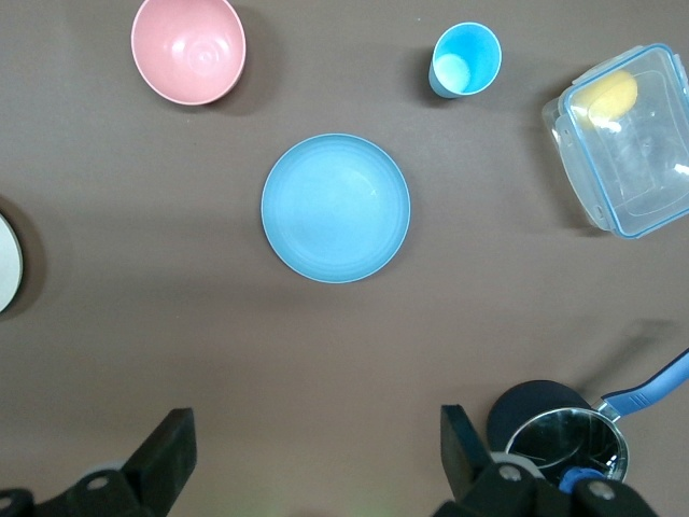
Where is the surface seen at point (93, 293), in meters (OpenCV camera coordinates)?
(-0.372, 0.049, 0.606)

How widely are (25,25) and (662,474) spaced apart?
1126 millimetres

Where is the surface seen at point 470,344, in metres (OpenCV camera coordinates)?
(0.184, 0.125, 0.617)

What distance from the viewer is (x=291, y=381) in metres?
0.630

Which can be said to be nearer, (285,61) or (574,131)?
(574,131)

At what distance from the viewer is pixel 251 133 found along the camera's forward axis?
56.2 centimetres

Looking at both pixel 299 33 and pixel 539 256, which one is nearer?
pixel 299 33

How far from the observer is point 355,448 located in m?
0.652

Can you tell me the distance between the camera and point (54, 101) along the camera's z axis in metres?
0.555

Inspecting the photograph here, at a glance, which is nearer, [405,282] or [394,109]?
[394,109]

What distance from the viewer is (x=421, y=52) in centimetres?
53.9

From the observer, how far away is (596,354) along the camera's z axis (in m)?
0.618

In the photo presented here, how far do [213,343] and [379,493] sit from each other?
1.181 ft

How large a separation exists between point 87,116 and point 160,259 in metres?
0.213

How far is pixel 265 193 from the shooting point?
568mm

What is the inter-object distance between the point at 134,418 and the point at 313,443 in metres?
0.283

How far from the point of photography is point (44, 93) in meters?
0.553

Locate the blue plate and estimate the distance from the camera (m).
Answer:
[337,209], 0.577 m
